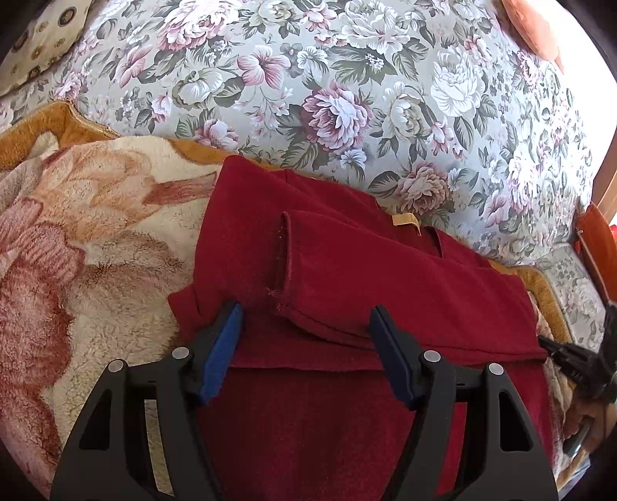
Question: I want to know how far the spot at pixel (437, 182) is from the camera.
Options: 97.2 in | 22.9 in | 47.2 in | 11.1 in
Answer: 11.1 in

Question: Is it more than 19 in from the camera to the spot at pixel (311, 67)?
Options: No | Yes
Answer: No

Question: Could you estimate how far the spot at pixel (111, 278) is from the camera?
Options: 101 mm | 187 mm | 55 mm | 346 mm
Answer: 101 mm

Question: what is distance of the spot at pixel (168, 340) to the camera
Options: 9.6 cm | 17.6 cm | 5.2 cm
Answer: 9.6 cm

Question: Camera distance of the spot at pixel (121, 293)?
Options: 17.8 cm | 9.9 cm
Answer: 9.9 cm

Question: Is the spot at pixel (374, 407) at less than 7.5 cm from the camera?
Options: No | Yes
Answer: No

